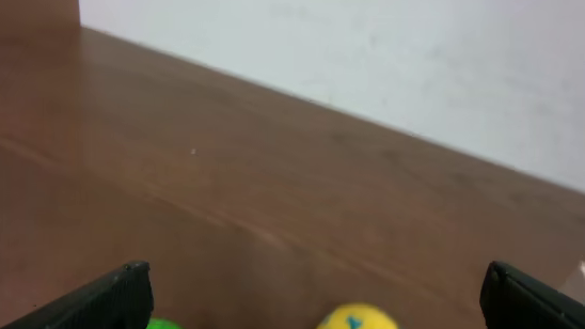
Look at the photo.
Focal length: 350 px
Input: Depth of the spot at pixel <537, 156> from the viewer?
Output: about 22.2 in
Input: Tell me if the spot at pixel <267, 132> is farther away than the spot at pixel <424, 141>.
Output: no
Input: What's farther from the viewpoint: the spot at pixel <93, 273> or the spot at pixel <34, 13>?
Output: the spot at pixel <34, 13>
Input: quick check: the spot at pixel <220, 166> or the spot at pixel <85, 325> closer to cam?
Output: the spot at pixel <85, 325>
